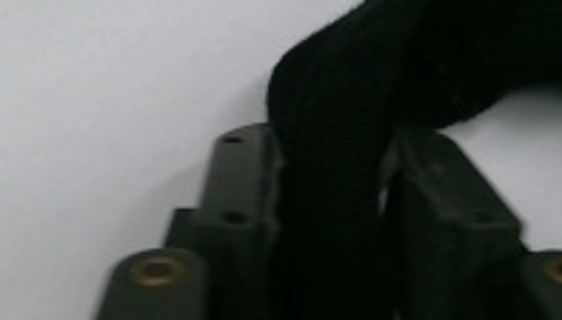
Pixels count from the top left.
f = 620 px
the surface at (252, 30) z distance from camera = 5 inches
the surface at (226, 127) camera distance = 5 inches
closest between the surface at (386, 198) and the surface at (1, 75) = the surface at (386, 198)
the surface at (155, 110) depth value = 5 inches
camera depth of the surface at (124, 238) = 5 inches
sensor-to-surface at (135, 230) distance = 5 inches
